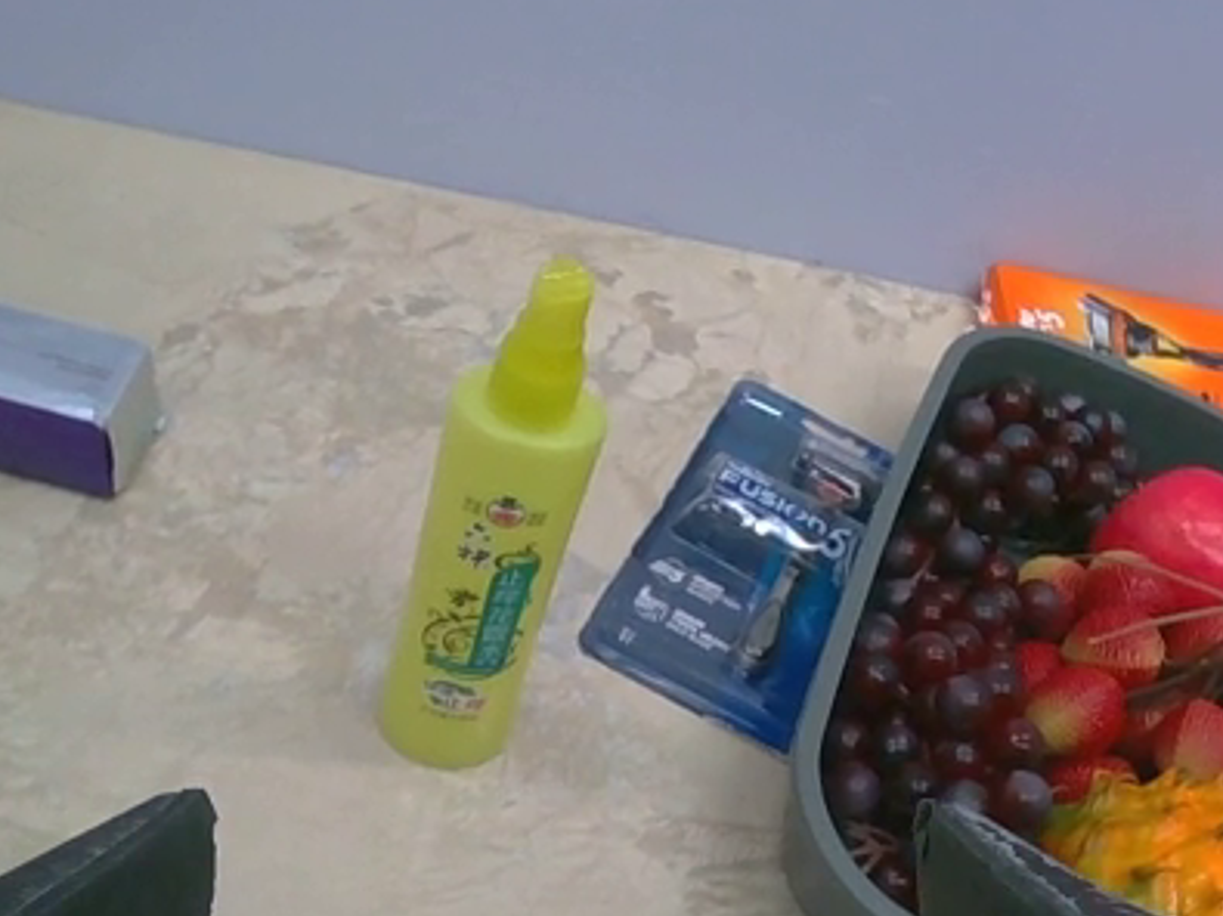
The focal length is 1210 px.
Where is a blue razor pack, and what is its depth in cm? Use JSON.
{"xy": [719, 601], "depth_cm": 51.9}
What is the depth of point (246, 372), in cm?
52.7
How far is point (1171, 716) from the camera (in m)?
0.460
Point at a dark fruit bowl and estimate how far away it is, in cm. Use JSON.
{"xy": [1175, 431], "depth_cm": 59.5}
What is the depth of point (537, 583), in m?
0.363
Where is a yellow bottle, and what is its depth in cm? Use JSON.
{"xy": [527, 425], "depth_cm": 31.6}
